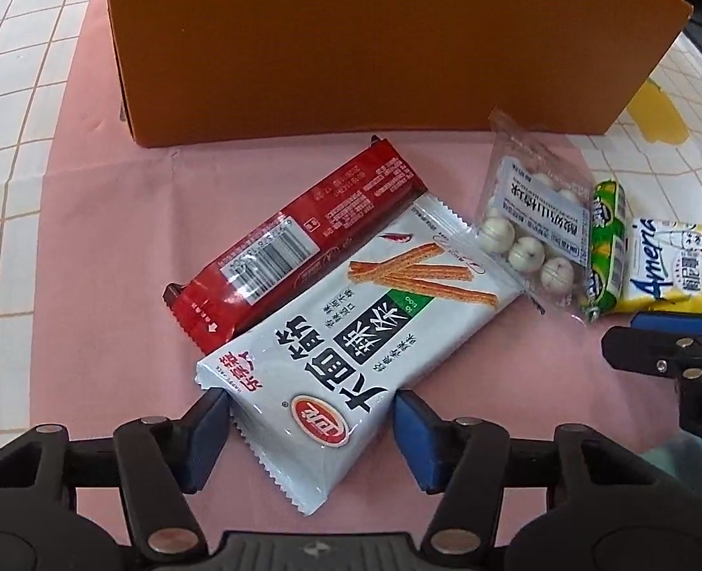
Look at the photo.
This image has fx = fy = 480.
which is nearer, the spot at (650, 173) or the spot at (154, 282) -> The spot at (154, 282)
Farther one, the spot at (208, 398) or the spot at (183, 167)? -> The spot at (183, 167)
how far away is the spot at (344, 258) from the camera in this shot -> Around 0.184 metres
